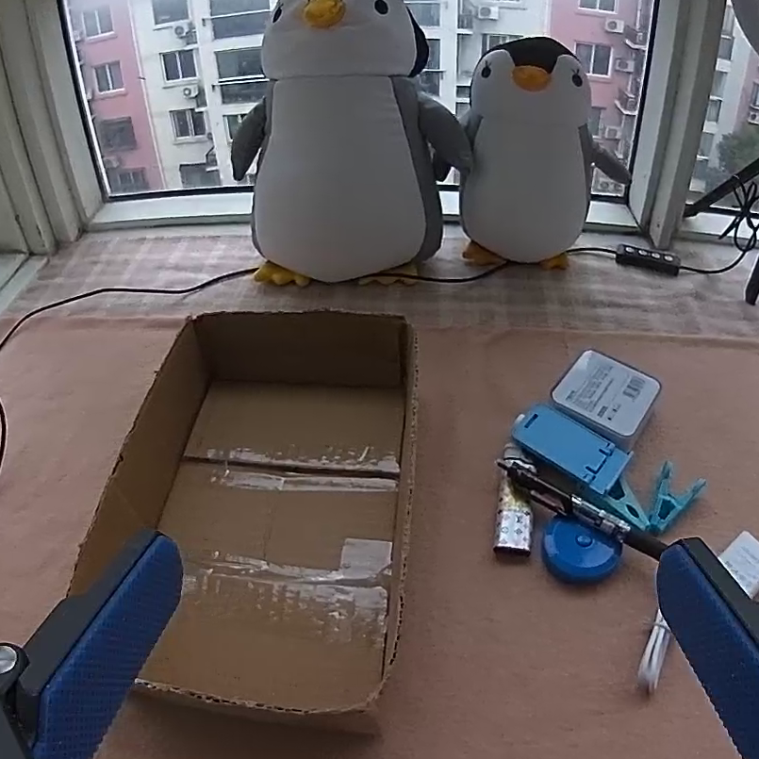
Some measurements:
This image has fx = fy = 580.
> Would moving the patterned lighter a bit to the right, as the camera sees it, bring it sideways closer to the white charger?
yes
> Which half of a non-mirrored copy of this photo contains the white charger, right or left?
right
> Before grasping, the arm should get the blue holder seen at x=568, y=449 into the image centre. Should the camera yaw left or right?
right
> Which side edge of the image is the blue holder seen at x=568, y=449 not close to, right or left?
left
